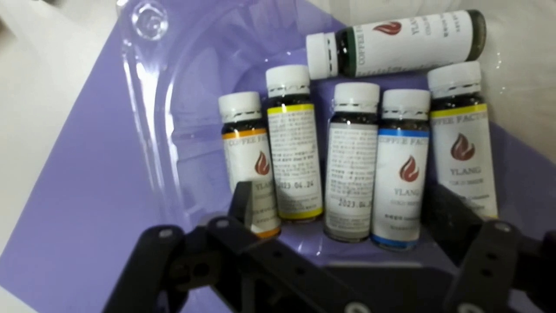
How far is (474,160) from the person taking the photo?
147 mm

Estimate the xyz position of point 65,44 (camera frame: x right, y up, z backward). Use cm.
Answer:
(-13.0, 6.9, -19.4)

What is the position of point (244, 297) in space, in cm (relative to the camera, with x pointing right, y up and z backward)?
(-1.1, -4.3, -9.9)

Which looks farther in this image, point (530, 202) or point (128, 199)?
point (128, 199)

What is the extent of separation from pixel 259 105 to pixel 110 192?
0.116 metres

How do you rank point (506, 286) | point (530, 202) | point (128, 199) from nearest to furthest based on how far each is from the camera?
point (506, 286) → point (530, 202) → point (128, 199)

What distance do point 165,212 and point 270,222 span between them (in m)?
0.073

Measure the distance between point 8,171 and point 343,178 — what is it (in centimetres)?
21.8

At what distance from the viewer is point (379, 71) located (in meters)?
0.154

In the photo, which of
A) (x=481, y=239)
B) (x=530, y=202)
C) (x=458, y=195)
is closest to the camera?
(x=481, y=239)

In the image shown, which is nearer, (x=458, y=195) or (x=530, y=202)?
(x=458, y=195)

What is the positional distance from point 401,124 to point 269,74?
0.069 meters

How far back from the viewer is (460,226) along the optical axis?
0.128 metres

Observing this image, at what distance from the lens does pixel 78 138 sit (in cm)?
20.1

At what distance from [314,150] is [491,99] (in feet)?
0.316

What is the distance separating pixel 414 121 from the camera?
0.150 metres

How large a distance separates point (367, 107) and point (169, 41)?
11.9cm

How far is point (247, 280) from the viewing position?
0.095m

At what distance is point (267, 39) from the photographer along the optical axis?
0.579ft

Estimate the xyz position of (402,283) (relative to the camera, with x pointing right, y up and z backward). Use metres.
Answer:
(0.034, -0.035, -0.089)

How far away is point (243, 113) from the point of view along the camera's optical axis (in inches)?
6.37

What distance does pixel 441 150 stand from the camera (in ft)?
0.501
